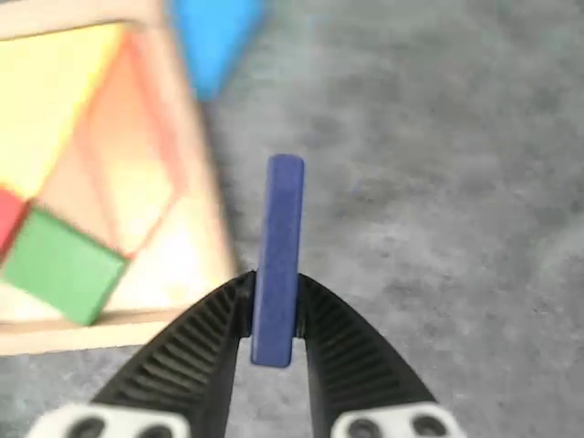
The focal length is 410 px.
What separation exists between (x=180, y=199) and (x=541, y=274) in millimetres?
137

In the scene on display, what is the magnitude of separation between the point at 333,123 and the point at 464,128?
4.4 centimetres

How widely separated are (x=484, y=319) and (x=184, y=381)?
12.9 cm

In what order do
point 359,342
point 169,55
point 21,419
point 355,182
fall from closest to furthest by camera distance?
1. point 359,342
2. point 169,55
3. point 355,182
4. point 21,419

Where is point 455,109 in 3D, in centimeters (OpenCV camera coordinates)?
(5.6, -3.5, 13.9)

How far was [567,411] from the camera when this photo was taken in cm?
17.9

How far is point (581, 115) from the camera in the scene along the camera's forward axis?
0.450 feet

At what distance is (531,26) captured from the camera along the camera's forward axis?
0.129 m

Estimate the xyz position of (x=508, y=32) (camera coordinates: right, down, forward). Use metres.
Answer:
(0.069, -0.057, 0.130)

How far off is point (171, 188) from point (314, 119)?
0.177ft

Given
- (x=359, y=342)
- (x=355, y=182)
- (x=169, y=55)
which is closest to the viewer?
(x=359, y=342)

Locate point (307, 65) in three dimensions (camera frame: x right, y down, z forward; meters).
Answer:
(0.007, -0.049, 0.135)

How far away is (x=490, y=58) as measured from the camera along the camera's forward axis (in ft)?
0.437

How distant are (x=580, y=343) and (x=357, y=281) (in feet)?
0.309

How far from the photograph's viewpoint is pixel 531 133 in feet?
0.462

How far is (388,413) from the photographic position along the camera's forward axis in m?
0.075

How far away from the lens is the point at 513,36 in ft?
0.428

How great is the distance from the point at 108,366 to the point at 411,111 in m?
0.166

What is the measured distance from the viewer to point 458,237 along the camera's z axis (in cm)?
15.5

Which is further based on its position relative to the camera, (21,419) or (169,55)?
(21,419)

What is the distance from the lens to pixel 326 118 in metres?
0.141

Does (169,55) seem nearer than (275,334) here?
No

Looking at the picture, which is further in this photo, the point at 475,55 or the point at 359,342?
the point at 475,55
